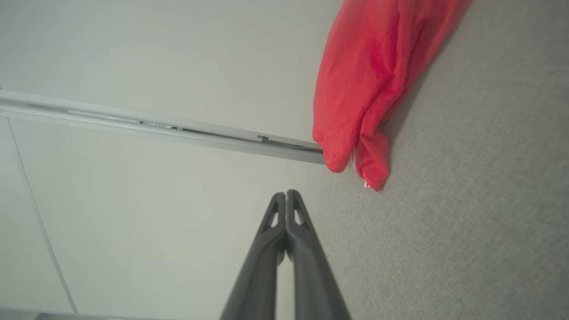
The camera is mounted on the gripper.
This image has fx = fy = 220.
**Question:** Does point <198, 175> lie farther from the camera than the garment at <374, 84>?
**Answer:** yep

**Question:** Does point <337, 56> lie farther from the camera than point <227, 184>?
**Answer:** nope

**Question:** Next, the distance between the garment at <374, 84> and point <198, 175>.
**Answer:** Close to 64.0 cm.

